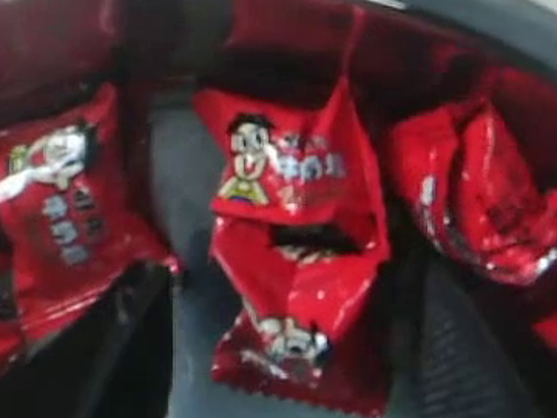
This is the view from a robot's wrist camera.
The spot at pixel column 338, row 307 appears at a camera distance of 12 cm.
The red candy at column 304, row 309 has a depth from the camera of 12 cm.
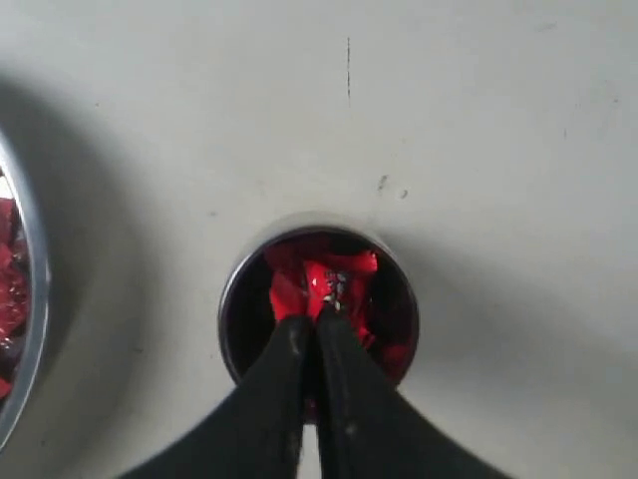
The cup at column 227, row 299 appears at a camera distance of 16 cm.
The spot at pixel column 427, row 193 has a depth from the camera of 23 cm.
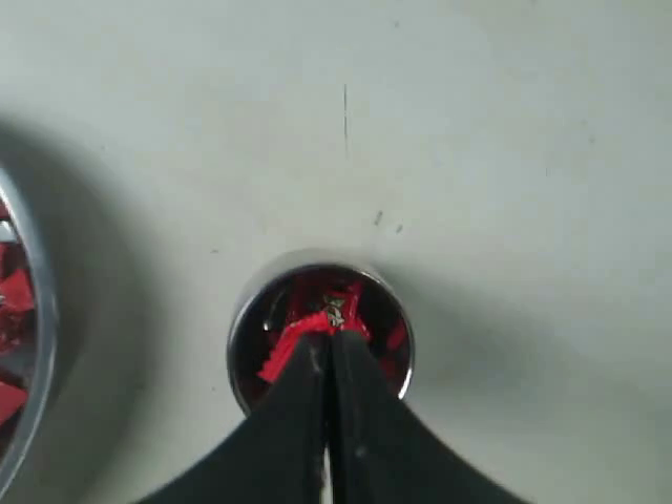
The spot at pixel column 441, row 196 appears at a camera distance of 26 cm.
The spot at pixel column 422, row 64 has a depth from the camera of 26 cm.
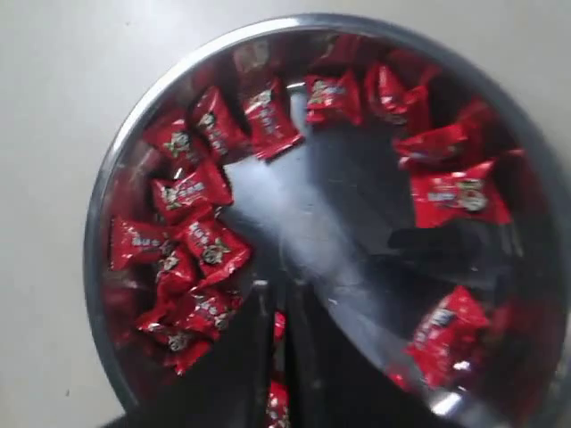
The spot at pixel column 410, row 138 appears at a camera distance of 21 cm.
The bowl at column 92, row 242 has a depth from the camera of 24 cm.
